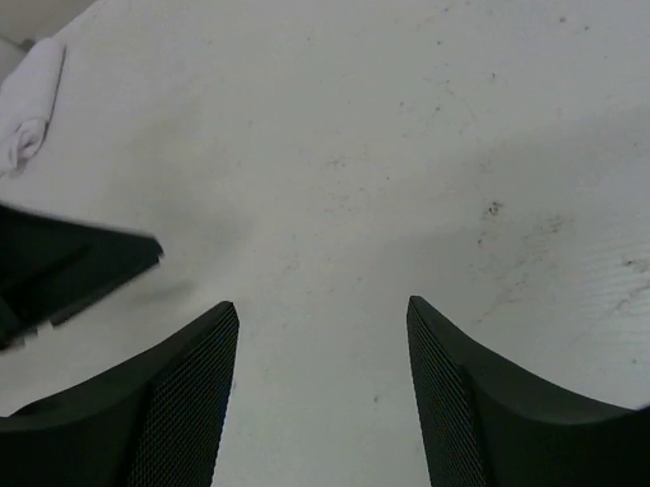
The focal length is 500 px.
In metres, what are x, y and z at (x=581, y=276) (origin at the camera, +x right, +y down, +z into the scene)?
(0.116, 0.015, 0.221)

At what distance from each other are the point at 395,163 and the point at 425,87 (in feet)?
0.17

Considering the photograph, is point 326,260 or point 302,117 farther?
point 302,117

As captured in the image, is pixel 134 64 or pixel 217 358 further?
pixel 134 64

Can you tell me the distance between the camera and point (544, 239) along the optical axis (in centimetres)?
23.6

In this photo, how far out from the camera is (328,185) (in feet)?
1.08

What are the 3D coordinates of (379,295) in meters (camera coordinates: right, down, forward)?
(0.031, 0.029, 0.282)

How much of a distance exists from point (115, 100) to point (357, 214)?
386 mm

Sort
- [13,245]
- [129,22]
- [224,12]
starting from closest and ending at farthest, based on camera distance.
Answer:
[13,245] < [224,12] < [129,22]

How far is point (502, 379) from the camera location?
0.281 ft

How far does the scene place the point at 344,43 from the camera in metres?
0.36

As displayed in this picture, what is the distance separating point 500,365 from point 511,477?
35 mm

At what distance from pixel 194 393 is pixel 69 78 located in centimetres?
68.8

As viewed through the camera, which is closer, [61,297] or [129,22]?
[61,297]

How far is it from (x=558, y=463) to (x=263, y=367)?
285 millimetres

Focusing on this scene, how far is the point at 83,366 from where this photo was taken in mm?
445

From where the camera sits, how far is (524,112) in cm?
26.0

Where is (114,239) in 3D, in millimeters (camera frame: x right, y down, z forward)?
(-113, -2, 271)

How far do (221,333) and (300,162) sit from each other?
236 millimetres

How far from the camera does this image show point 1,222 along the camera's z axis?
25.2cm

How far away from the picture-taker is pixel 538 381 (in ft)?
0.28

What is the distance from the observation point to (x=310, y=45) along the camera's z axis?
383mm

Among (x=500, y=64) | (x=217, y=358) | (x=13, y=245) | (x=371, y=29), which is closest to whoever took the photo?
(x=217, y=358)
